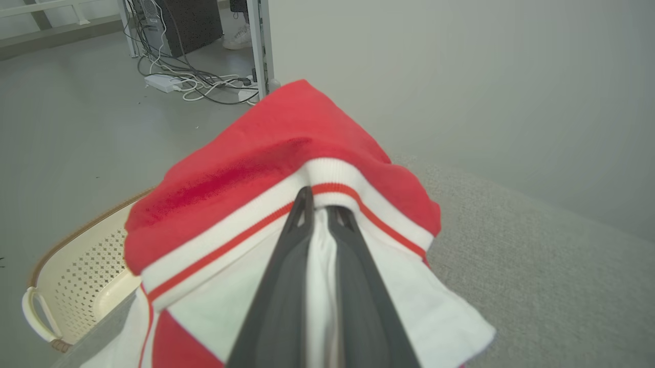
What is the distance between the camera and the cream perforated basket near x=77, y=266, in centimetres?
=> Approximately 44.1 cm.
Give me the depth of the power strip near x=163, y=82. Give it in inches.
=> About 43.5 in from the camera.
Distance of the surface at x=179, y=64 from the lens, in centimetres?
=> Its depth is about 124.0 cm.
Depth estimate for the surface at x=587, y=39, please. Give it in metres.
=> Somewhere near 0.351 m.
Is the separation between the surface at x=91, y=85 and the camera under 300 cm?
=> Yep.
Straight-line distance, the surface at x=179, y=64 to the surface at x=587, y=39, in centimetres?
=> 148.2 cm
